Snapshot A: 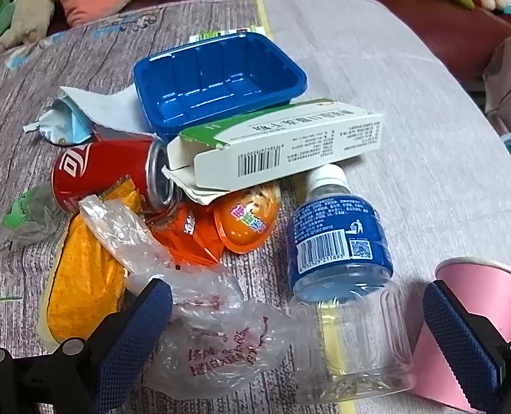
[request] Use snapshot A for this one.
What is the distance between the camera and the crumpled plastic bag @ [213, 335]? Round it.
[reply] Around 16 cm.
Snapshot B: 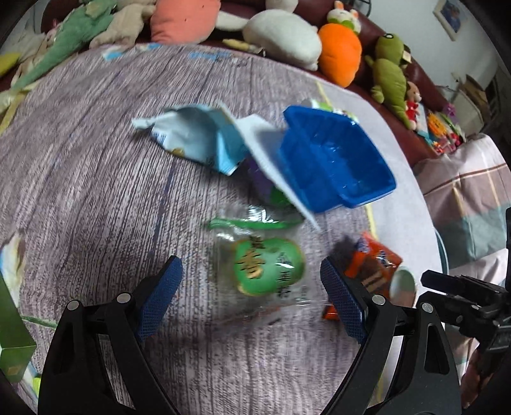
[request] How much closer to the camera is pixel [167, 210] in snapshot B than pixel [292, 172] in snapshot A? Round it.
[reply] 4 cm.
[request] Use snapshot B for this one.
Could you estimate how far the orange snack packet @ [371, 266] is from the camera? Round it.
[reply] Around 15 cm.
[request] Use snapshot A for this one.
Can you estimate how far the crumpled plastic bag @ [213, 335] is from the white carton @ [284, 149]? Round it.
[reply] Around 12 cm.
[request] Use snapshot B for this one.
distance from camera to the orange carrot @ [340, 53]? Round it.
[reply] Around 58 cm.
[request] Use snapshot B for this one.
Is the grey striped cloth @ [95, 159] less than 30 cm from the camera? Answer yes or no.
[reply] Yes.
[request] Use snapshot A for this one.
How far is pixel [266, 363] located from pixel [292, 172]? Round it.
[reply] Around 12 cm.
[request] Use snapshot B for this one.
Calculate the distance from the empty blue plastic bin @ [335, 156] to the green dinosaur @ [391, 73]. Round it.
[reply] Around 87 cm.
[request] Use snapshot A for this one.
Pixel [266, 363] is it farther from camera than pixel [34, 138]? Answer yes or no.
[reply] No.
